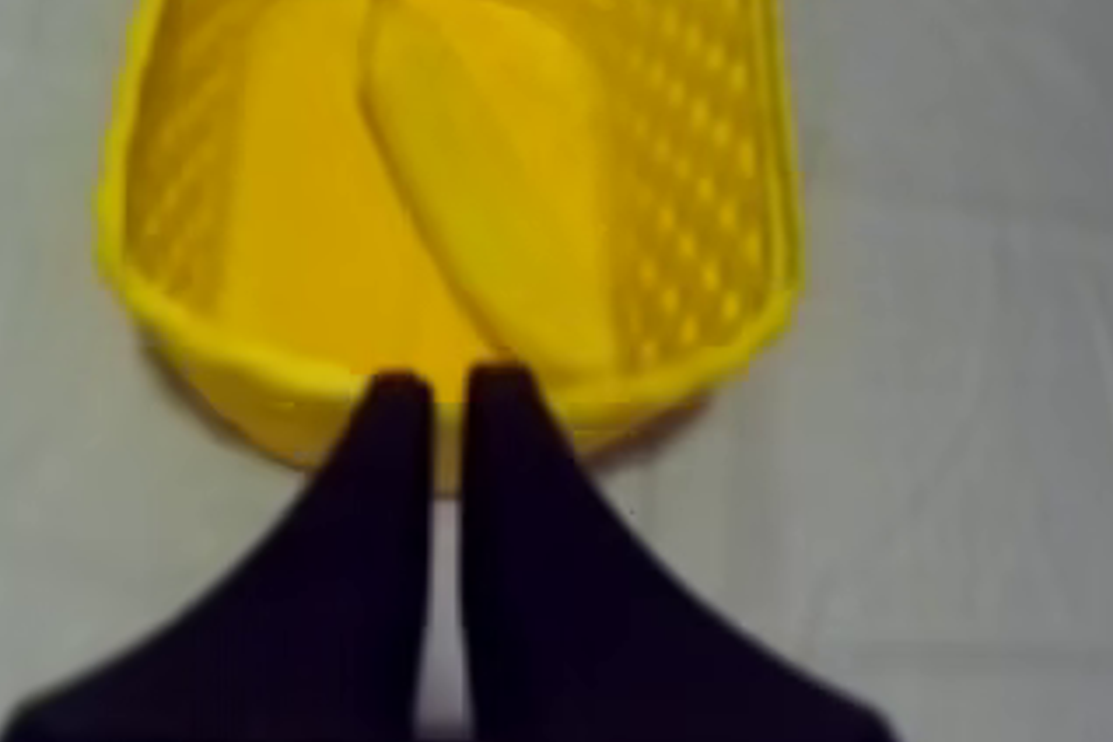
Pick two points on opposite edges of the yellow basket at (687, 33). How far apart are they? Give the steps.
Real size ≈ 17.9 cm
Opposite edges: (121, 71), (796, 172)
Size in the image = √((796 − 121)² + (172 − 71)²) = 683 px
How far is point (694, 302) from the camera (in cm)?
40.1
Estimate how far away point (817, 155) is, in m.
0.490
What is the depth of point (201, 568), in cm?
37.8
